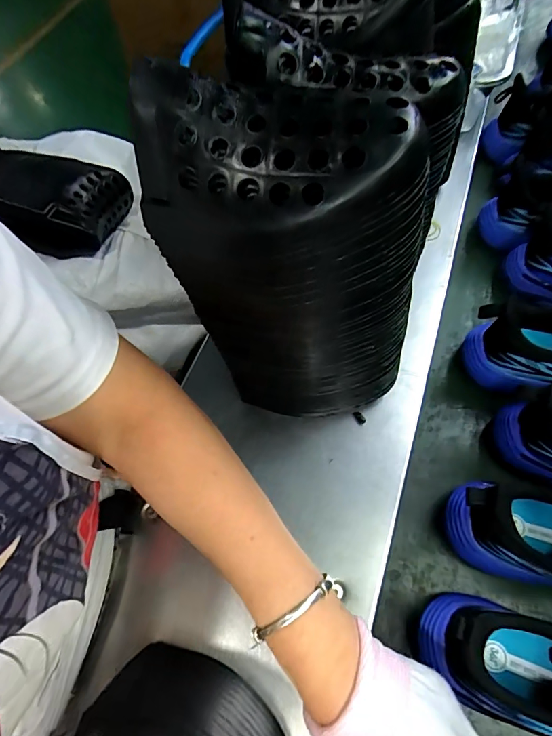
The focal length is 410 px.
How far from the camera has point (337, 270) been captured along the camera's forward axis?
0.757 ft

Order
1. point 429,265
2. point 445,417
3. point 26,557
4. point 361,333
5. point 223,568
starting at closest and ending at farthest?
point 26,557 < point 223,568 < point 361,333 < point 445,417 < point 429,265

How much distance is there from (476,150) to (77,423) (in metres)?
0.635

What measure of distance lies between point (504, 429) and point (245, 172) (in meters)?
0.328

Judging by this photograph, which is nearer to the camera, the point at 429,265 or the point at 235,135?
the point at 235,135

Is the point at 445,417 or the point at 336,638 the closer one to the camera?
the point at 336,638

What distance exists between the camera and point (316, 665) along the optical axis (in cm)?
23.3

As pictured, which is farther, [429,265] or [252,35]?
[429,265]

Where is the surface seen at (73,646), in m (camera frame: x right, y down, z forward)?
(-0.145, 0.201, 0.296)

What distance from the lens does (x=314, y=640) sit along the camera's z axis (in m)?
0.237

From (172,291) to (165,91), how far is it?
0.294 meters

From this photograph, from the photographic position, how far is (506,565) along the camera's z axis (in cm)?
33.2

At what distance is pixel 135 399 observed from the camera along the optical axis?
0.260 meters

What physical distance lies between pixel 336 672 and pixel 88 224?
1.623ft

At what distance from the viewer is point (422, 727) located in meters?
0.224

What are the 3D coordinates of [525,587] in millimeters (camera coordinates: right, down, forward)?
(208, 184, 344)

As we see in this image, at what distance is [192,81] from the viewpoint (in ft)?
0.655

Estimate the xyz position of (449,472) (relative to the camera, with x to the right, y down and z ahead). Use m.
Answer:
(0.170, 0.102, 0.404)

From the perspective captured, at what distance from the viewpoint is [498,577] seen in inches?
13.95

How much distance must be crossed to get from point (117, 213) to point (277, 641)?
0.531 metres

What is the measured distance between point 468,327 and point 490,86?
342mm

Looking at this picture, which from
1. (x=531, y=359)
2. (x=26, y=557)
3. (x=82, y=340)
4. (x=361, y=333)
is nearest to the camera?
(x=26, y=557)

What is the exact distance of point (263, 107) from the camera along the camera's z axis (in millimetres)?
204
